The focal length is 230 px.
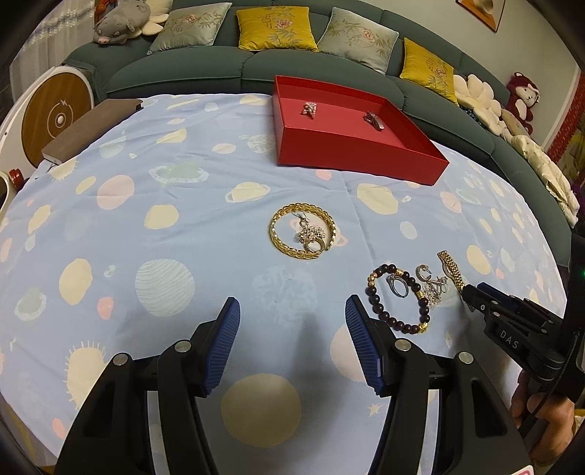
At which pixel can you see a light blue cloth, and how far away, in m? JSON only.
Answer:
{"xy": [182, 219], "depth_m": 0.186}

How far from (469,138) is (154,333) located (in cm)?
138.2

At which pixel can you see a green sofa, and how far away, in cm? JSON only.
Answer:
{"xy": [205, 69], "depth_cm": 65.9}

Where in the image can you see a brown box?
[91,128]

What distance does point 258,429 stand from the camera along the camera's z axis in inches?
4.24

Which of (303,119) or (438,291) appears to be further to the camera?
(303,119)

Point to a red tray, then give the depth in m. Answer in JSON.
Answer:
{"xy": [350, 145], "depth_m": 0.230}

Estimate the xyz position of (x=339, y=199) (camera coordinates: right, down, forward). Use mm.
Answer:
(48, -49, 233)

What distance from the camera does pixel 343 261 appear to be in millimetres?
191

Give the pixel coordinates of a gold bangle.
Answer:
(303, 231)

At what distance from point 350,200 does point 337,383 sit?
17.9 centimetres

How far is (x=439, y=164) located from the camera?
255 mm

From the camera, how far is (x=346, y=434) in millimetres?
111

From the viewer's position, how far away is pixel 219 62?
0.663 m

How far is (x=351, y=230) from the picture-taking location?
212 millimetres

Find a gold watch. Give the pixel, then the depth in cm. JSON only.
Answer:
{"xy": [451, 268], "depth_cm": 20.7}

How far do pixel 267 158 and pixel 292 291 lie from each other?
0.165 metres

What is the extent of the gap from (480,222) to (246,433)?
0.411 metres

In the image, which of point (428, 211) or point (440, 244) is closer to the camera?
point (440, 244)

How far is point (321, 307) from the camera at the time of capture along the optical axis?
0.164 m

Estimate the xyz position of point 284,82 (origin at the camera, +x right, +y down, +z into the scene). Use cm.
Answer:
(-1.7, -30.5, 34.4)

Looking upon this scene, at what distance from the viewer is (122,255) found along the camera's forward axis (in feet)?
0.503
